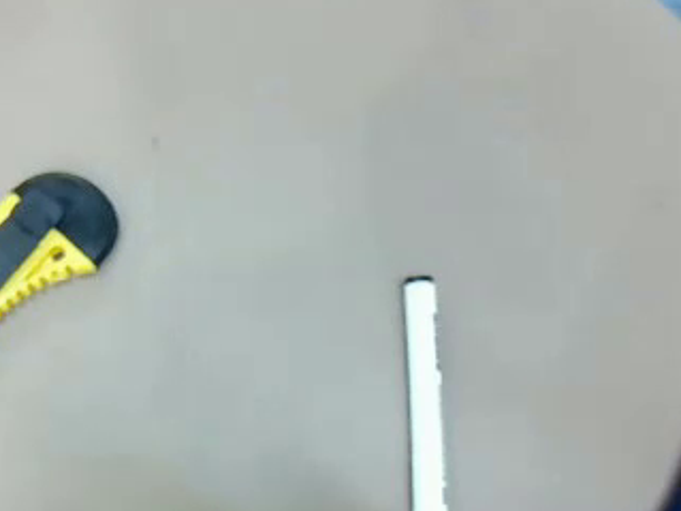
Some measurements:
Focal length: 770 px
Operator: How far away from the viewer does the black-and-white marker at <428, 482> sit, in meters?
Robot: Along the camera's viewing axis, the black-and-white marker at <428, 482> is 0.248 m out.
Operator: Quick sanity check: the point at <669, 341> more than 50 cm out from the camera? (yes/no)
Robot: no
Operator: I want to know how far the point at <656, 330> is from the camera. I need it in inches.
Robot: The distance from the camera to the point at <656, 330> is 11.4 in.
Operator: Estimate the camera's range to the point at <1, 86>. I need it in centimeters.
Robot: The point at <1, 86> lies at roughly 24.6 cm from the camera.
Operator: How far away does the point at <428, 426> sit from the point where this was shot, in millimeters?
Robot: The z-distance from the camera to the point at <428, 426> is 252 mm.
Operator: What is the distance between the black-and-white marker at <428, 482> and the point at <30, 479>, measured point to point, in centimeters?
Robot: The 3D distance between the black-and-white marker at <428, 482> and the point at <30, 479> comes to 12.8 cm.
